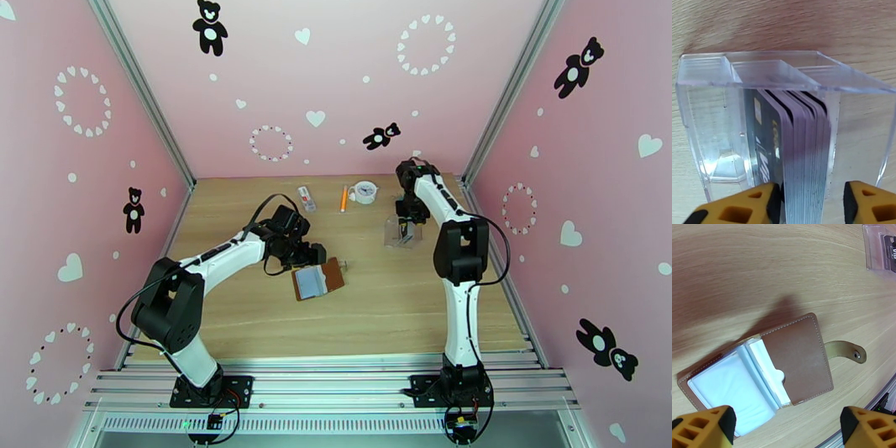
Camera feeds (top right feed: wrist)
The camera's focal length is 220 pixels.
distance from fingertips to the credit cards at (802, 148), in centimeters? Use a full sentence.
Measured from the fingertips, the credit cards at (802, 148) is 2.9 centimeters away.
